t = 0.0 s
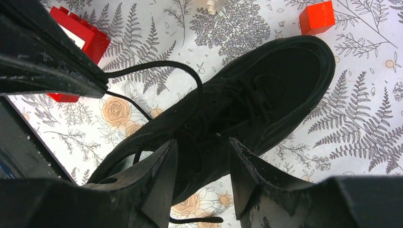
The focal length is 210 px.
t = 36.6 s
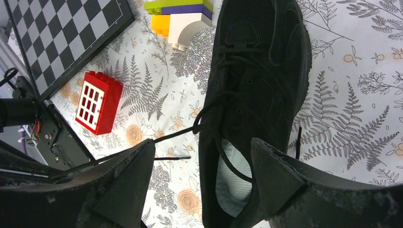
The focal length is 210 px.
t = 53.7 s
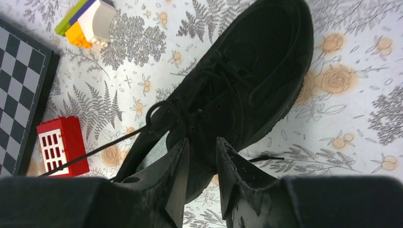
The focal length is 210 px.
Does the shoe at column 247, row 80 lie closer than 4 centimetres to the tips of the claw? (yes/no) no
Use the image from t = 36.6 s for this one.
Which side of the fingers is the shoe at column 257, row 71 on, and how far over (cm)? 5.1 to the right
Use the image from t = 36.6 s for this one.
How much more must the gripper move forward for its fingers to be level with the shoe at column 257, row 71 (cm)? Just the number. 7.2
